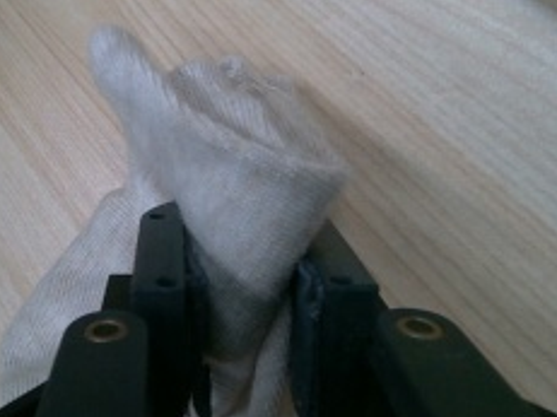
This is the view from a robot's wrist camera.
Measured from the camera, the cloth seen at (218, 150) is 85 mm away.
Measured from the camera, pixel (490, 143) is 111 mm away.
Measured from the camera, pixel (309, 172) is 81 mm away.
